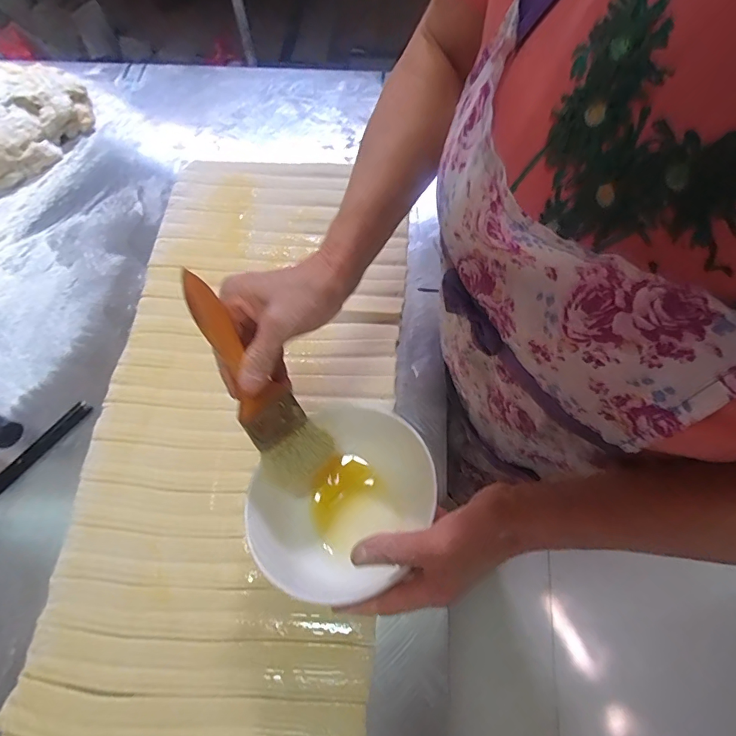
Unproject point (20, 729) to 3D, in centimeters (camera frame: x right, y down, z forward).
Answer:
(-31.2, 32.4, 40.0)

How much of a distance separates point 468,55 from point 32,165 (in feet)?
2.151

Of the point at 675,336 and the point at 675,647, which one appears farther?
the point at 675,647

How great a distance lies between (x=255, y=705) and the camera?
402 mm

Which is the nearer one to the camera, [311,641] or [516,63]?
[516,63]

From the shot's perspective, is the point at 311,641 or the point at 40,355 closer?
the point at 311,641

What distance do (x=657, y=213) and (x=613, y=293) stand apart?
0.114 feet

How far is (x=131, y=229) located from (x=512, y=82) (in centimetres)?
56.7

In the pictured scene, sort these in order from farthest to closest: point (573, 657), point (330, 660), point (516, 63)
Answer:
1. point (573, 657)
2. point (330, 660)
3. point (516, 63)

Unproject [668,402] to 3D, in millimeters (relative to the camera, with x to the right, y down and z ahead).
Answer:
(137, 16, 203)

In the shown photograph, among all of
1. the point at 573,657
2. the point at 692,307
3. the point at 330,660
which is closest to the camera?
the point at 692,307

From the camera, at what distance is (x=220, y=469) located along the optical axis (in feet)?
1.589

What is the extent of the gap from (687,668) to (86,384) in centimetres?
144.3

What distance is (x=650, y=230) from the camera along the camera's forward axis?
7.29 inches

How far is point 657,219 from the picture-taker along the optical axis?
0.595 ft

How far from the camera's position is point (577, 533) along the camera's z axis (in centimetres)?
27.8

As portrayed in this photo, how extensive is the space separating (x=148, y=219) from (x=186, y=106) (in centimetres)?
24.0

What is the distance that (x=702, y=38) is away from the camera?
15.2cm

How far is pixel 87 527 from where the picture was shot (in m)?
0.455

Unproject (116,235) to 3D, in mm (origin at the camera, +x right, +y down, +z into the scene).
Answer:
(-346, -182, 615)

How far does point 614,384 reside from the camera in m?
0.216

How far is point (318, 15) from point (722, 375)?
2.193m

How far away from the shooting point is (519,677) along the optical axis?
1.122 m
